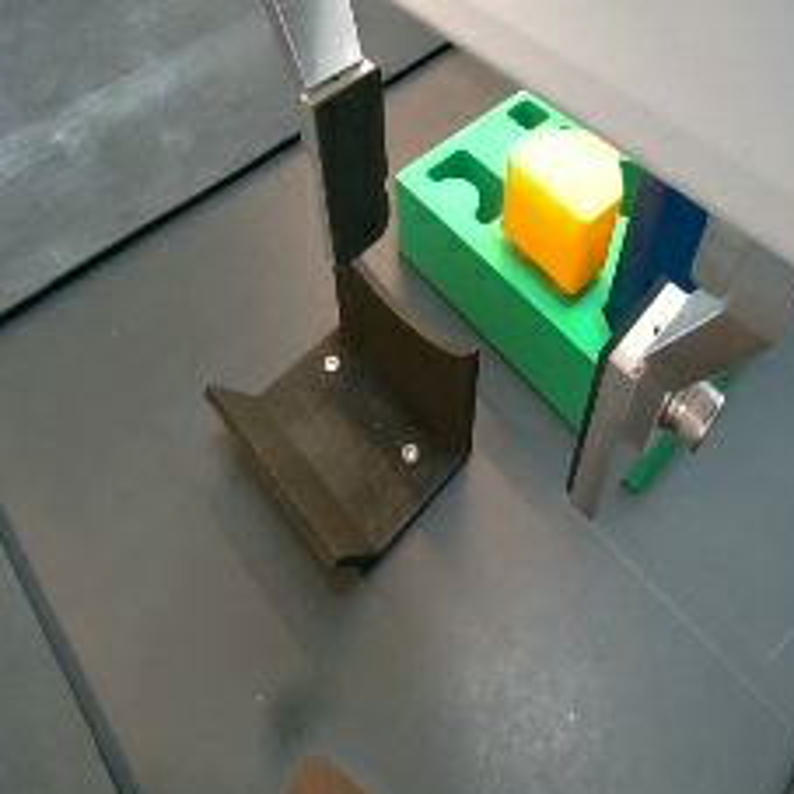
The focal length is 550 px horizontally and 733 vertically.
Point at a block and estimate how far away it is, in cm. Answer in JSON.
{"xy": [564, 187], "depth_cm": 30.3}
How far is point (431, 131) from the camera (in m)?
0.503
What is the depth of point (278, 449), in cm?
31.8
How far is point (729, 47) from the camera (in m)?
0.065
